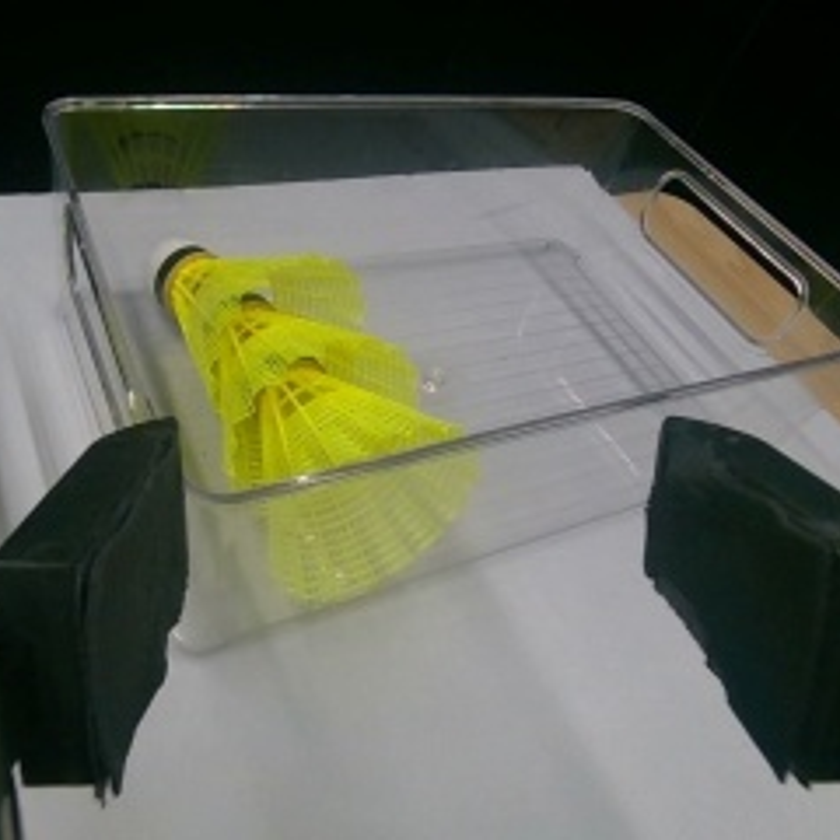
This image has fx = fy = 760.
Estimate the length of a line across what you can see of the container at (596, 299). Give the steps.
Actual size ≈ 17.4 cm
Edge pixels: (403, 98), (552, 535)
Size in the image = √((552 − 403)² + (535 − 98)²) = 462 px
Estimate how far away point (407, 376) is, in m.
0.235
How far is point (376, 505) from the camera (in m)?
0.183
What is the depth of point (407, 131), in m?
0.302
